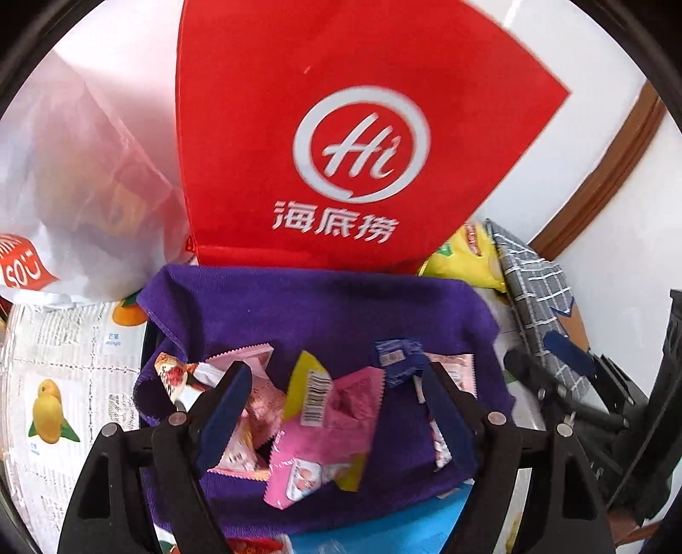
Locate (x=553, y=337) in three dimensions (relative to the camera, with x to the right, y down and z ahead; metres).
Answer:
(0.183, 0.035, 0.164)

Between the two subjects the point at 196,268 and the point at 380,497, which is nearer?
the point at 380,497

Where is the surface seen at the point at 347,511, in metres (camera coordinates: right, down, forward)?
(0.008, 0.158, 0.144)

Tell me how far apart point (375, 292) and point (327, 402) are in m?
0.13

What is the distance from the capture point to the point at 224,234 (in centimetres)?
18.8

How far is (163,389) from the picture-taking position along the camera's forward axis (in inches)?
5.71

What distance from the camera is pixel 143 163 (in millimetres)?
151

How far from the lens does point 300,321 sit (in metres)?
0.24

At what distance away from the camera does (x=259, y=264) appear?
22.1 centimetres

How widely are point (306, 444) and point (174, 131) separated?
29.3cm

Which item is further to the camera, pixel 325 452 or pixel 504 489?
pixel 325 452

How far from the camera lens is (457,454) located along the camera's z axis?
0.07 m

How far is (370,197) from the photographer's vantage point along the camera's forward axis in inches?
6.89

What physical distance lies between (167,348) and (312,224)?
0.15 meters

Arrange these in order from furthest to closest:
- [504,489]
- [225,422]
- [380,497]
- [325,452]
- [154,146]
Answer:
[154,146] → [380,497] → [325,452] → [225,422] → [504,489]

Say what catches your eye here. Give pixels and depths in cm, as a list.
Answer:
- purple cloth [324, 306]: 25.1 cm

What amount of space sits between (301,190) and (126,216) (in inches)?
5.35

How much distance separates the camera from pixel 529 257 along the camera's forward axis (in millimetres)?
416
